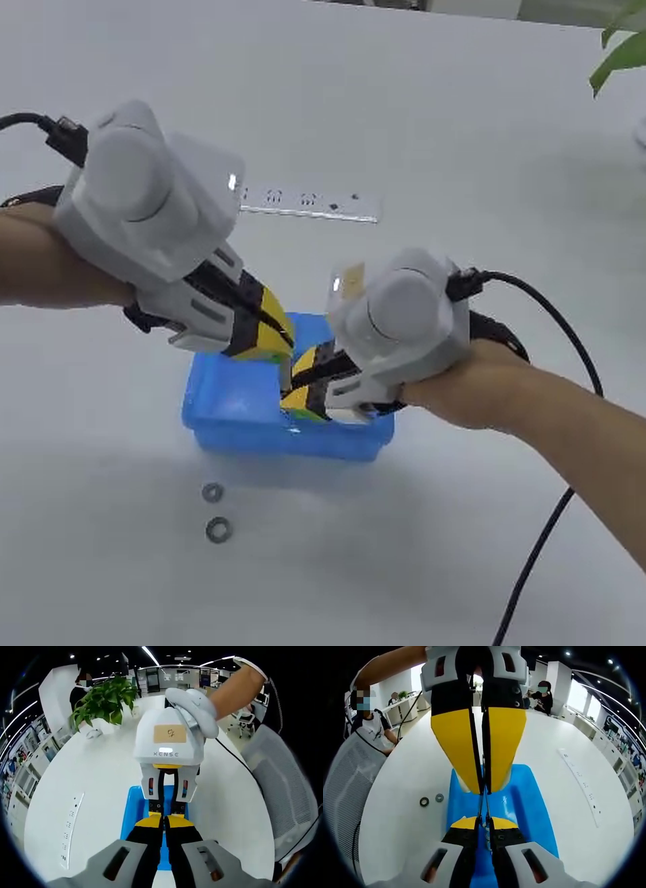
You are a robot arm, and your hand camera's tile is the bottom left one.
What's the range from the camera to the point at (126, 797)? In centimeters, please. 26.7
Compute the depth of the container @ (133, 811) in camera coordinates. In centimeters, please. 21.3
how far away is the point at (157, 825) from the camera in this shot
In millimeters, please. 84
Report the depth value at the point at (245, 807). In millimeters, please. 205
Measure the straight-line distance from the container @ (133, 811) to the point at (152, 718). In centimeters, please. 19.8
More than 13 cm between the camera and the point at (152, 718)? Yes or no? no
